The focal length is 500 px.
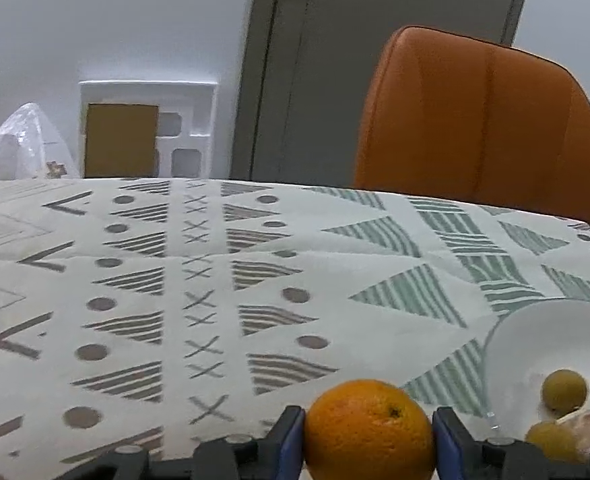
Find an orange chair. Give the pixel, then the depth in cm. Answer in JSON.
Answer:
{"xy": [482, 126], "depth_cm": 73.5}

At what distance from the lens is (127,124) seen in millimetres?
1529

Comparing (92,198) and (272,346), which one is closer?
(272,346)

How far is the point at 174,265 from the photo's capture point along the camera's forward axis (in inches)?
13.26

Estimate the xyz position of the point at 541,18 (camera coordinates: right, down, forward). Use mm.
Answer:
(761, -749, 1377)

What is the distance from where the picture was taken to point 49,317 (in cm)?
27.5

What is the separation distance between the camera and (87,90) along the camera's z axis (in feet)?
4.84

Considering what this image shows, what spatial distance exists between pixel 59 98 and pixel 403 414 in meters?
1.68

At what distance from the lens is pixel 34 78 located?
145.4cm

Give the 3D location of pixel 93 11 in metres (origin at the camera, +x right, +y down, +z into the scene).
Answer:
(-0.655, -0.729, 1.386)

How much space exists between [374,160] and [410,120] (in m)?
0.08

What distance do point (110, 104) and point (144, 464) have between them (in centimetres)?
158.9

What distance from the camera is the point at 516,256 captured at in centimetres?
39.9

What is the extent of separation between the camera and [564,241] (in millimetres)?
454

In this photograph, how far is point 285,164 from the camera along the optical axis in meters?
1.71

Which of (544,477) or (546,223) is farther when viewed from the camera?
(546,223)

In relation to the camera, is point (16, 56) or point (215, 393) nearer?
point (215, 393)

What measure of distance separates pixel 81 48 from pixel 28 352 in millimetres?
1479
